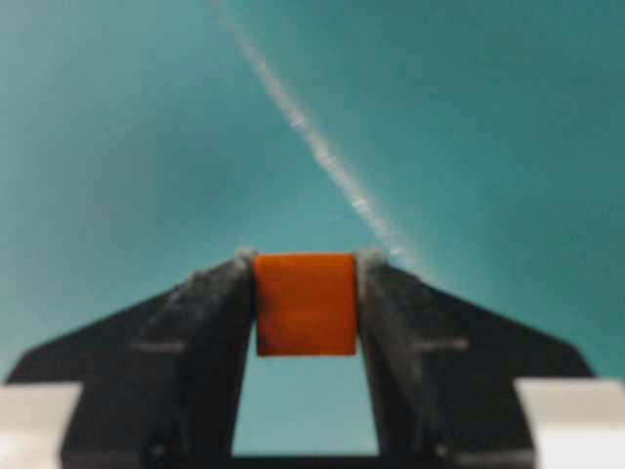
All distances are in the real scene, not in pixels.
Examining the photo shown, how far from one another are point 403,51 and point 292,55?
0.057 metres

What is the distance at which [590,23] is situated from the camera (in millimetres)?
301

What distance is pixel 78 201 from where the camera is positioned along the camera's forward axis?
1.044 ft

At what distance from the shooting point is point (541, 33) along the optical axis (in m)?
0.302

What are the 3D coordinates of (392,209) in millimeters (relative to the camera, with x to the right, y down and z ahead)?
(42, -17, 316)

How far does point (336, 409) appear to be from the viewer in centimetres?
30.4

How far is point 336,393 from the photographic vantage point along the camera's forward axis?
30.6 centimetres

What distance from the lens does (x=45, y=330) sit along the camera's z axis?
1.005 ft

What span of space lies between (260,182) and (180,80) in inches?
2.74

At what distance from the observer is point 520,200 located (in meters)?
0.301

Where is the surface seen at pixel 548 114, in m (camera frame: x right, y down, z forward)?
(0.113, -0.061, 0.300)

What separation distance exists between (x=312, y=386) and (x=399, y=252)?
78 millimetres

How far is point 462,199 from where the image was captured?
30.7cm

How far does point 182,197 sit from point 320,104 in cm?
8.5

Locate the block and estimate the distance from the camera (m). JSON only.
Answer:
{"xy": [304, 304], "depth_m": 0.150}
